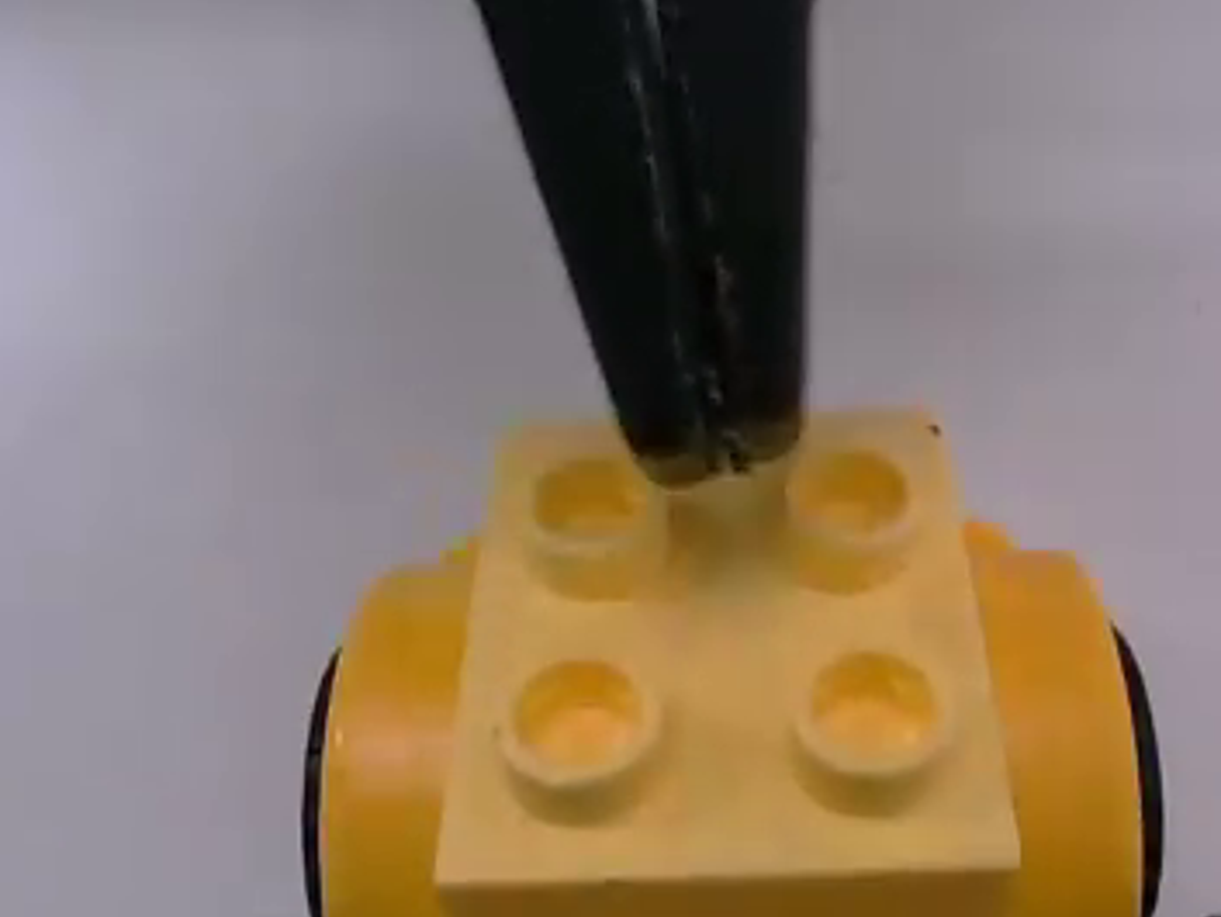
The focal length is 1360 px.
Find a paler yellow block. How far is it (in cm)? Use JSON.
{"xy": [728, 859], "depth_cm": 7.7}
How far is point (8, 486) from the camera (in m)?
0.150
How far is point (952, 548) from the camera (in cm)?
9.0
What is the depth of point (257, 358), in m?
0.162
